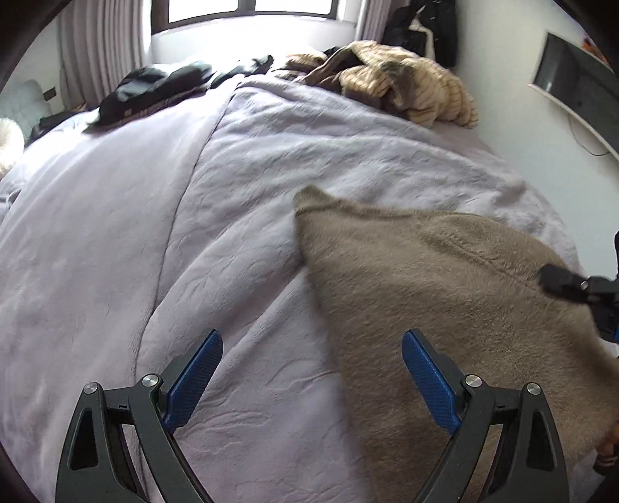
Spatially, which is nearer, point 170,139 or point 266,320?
point 266,320

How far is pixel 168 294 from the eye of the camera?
0.168 m

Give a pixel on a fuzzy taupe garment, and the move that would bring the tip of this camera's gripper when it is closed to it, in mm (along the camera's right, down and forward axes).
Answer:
(444, 293), offset (93, -14, 16)

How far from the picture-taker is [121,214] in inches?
8.18

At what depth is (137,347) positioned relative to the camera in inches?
5.45

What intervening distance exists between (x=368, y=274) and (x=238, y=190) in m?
0.163

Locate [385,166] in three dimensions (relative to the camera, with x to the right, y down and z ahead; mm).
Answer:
(96, -124, 278)

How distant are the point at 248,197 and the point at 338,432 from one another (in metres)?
0.224

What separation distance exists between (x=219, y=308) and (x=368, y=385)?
11.6 centimetres

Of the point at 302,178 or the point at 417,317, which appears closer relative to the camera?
the point at 417,317

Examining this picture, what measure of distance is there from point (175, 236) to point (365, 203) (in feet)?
0.633

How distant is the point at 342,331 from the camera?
0.156 meters

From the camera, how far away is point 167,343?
5.68 inches

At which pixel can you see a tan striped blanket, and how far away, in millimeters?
(406, 81), 358 millimeters

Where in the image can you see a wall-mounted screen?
[580,92]

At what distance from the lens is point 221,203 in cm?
23.0

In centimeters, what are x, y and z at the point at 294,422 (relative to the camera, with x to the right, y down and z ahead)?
(-1.1, 10.3, 13.0)

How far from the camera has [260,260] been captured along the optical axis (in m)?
0.192

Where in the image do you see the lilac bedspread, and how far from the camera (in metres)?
[154,216], 0.214 metres

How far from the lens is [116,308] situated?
0.505 feet
